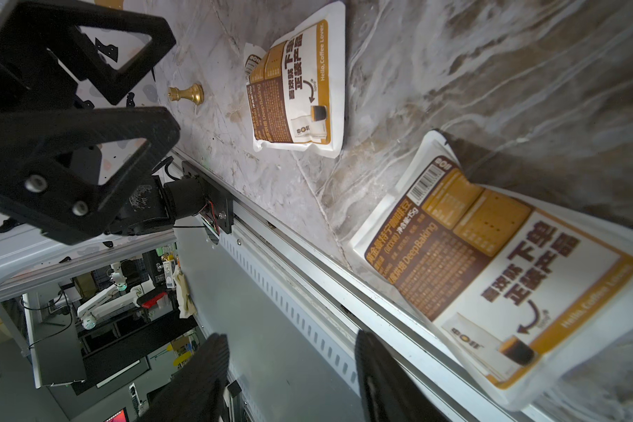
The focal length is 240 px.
Prompt: The gold chess pawn is on the left or the right of the end effector?
Response: left

Prompt: Give the along-axis distance from the fingertip plane to the gold chess pawn. (in centimetres)
Response: ~32.7 centimetres

Prompt: In the picture from the camera on the wrist, what's the up/down difference between the gold chess pawn and the gripper's direction line (centimetres)?
Response: up: 7.4 centimetres

